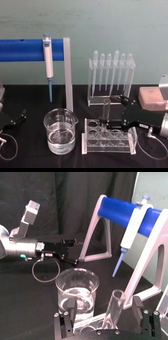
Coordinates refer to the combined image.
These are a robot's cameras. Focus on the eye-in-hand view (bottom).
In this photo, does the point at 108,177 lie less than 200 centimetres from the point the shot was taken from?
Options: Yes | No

Yes

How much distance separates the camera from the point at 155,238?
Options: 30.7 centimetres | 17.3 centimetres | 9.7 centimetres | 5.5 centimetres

30.7 centimetres

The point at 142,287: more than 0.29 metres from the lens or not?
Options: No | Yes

Yes

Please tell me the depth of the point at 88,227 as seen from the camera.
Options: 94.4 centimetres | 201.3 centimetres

94.4 centimetres

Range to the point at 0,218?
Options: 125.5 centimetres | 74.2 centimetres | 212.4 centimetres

74.2 centimetres

